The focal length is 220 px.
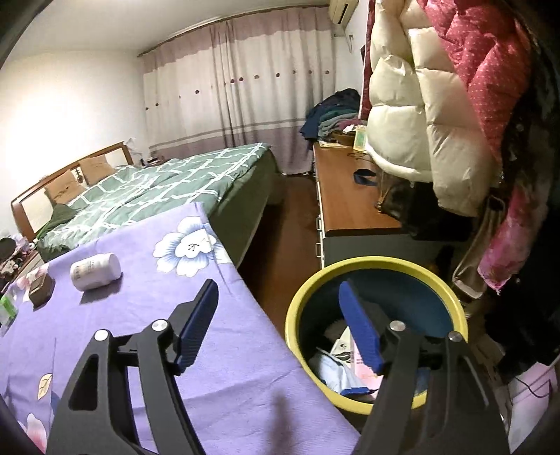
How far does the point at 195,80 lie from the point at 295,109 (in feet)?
5.235

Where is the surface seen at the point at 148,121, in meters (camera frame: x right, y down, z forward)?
(-2.181, -1.816, 2.800)

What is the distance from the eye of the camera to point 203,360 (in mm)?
152

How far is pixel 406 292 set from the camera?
288 mm

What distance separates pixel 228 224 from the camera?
1.043 metres

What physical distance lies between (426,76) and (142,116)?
388.5 centimetres

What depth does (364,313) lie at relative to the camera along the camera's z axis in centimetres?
8.4

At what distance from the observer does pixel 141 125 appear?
2710 mm

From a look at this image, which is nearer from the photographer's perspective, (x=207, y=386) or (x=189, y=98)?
(x=207, y=386)

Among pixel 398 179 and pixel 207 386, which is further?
pixel 398 179

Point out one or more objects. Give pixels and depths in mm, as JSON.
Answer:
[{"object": "yellow-rimmed bin", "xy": [413, 270], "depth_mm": 276}, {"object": "wooden dresser", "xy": [350, 196], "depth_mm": 819}, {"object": "white bottle", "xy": [95, 271], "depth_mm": 222}]

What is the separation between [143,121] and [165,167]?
179.3 cm

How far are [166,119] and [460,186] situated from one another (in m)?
3.702

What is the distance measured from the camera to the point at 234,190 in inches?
45.98

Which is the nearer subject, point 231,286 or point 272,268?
point 231,286

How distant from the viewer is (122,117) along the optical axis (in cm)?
228.0

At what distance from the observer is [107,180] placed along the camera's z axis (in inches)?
71.68

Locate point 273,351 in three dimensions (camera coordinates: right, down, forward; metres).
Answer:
(-0.003, 0.101, 0.156)
